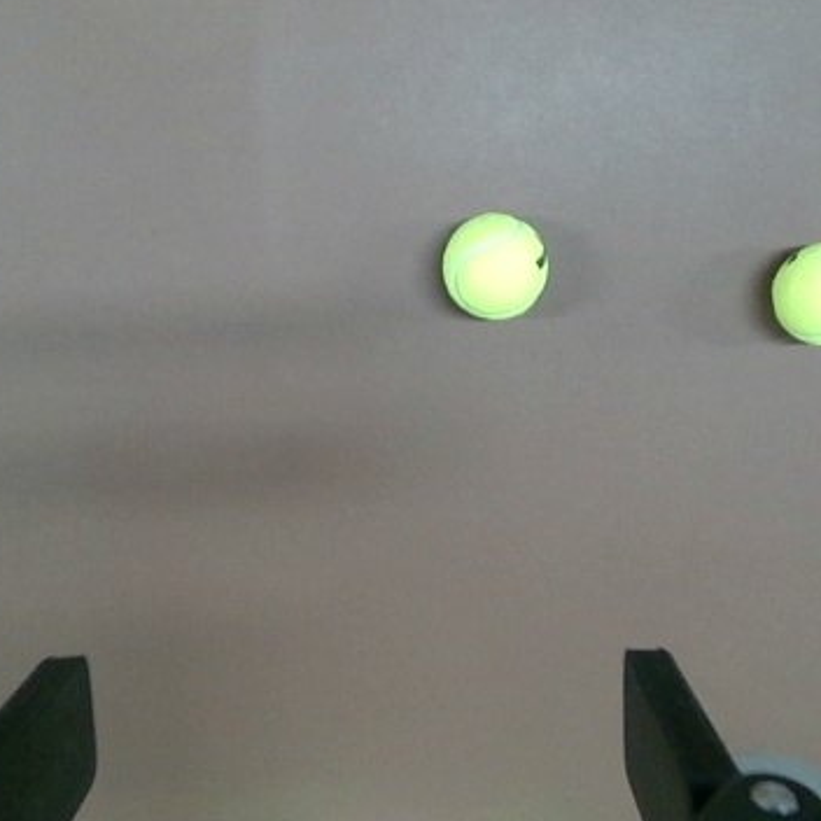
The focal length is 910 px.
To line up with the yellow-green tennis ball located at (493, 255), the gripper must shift right.
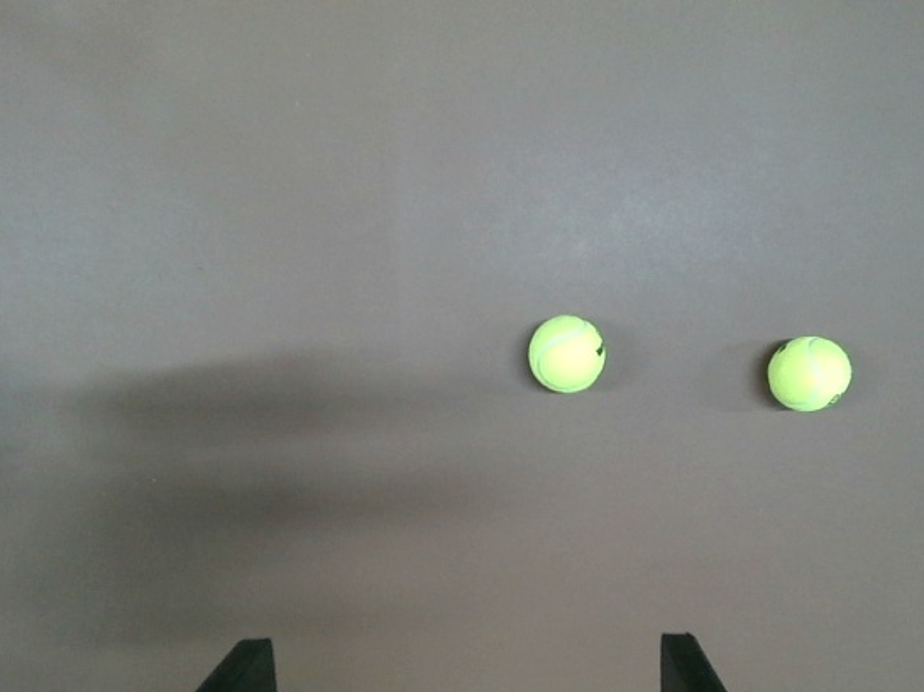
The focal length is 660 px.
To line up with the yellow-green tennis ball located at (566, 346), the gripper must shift right.
